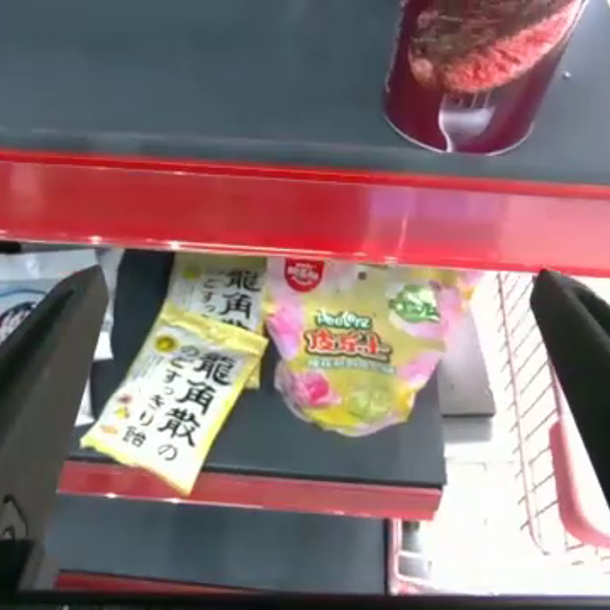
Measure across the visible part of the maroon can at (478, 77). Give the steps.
Real size ≈ 6.2 cm
Edge pixels: (388, 77), (553, 77)
Size in pixels = 553 - 388 = 165 px
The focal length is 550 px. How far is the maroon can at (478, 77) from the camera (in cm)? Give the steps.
Distance from the camera = focal length · real size / size in pixels = 550 · 6.2 / 165 = 20.7 cm
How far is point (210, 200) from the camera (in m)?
0.244
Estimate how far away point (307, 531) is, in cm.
97.6
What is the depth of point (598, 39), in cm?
28.2
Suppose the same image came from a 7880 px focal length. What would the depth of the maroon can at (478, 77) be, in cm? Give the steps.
Distance from the camera = focal length · real size / size in pixels = 7880 · 6.2 / 165 = 296.1 cm
